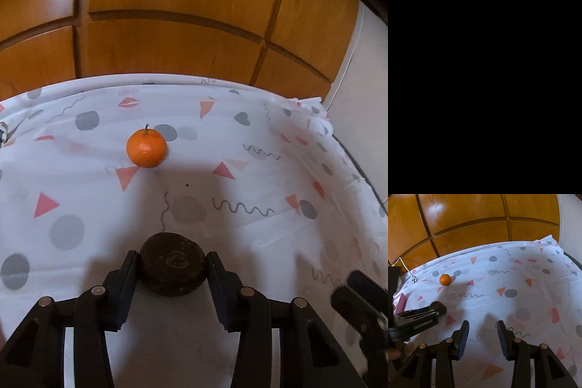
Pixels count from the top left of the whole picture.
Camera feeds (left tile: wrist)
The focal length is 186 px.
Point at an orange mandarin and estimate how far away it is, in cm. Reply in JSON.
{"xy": [146, 149], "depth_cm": 16.2}
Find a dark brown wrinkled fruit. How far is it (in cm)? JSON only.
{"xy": [172, 272], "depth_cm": 10.1}
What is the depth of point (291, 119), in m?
0.300
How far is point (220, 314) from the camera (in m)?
0.074
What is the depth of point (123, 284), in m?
0.083
